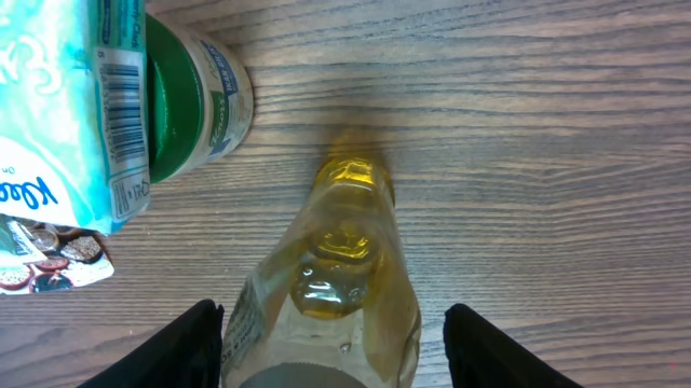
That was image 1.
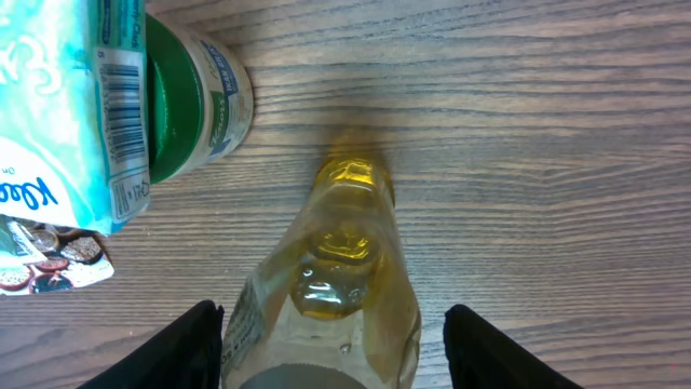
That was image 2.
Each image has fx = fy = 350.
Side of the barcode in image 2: left.
